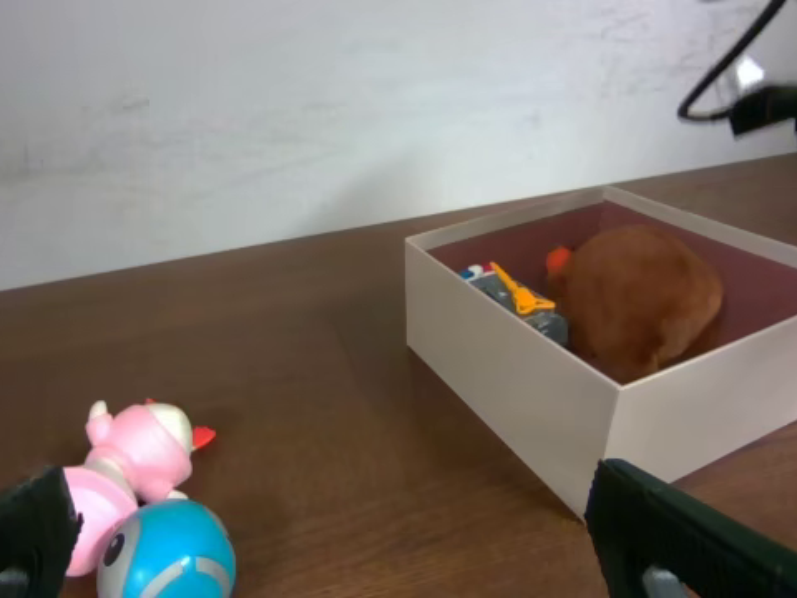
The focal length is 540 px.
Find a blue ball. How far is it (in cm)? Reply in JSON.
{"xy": [166, 557], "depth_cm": 22.0}
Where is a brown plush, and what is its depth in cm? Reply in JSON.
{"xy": [636, 291], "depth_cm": 33.4}
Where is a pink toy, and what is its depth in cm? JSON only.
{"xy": [145, 441], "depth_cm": 30.4}
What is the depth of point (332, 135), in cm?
59.6
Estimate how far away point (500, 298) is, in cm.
36.0
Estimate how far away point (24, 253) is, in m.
0.578
